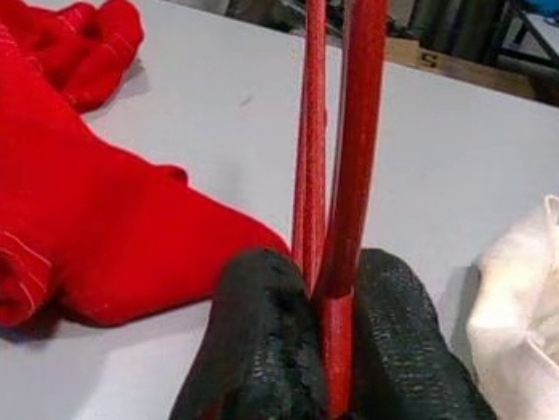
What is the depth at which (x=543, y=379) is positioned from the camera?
204 millimetres

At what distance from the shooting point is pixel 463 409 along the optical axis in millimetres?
61

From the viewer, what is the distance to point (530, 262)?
327mm

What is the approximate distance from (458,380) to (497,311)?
0.798 feet

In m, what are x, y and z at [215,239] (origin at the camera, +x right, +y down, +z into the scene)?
(-0.029, 0.014, 0.292)

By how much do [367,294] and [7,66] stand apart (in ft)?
0.927

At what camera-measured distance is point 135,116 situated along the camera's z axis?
455mm

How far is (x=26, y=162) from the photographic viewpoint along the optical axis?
0.261 meters

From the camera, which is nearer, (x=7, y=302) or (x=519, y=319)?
(x=7, y=302)

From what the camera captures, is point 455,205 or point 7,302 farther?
point 455,205

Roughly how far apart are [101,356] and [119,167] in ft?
0.272

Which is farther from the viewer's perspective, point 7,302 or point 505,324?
point 505,324

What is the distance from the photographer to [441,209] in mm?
431

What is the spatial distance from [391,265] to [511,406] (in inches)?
5.92

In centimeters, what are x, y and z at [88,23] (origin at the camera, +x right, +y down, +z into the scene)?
(-14.9, -14.5, 50.7)

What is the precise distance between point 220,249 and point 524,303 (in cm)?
14.4

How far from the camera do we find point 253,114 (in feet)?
1.661

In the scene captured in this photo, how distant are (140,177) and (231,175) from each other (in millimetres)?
125

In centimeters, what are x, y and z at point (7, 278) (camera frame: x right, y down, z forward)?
(-9.6, 2.4, 22.5)

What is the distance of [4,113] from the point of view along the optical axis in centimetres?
28.3

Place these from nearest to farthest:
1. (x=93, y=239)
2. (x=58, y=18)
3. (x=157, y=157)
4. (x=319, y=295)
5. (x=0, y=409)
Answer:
(x=319, y=295) → (x=0, y=409) → (x=93, y=239) → (x=157, y=157) → (x=58, y=18)

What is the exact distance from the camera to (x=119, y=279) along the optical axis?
0.857ft

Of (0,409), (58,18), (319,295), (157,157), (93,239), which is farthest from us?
(58,18)
